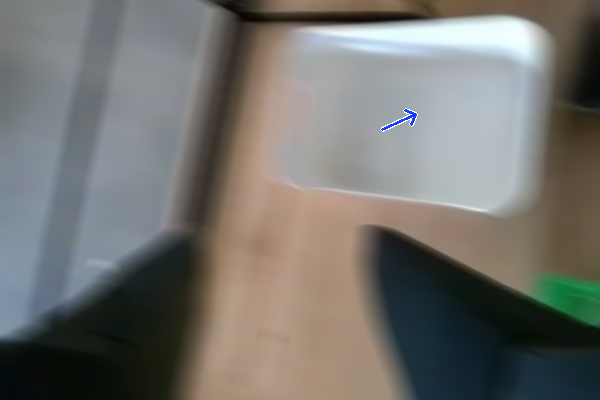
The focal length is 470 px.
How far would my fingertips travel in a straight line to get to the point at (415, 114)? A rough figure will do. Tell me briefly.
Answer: 0.35 m.
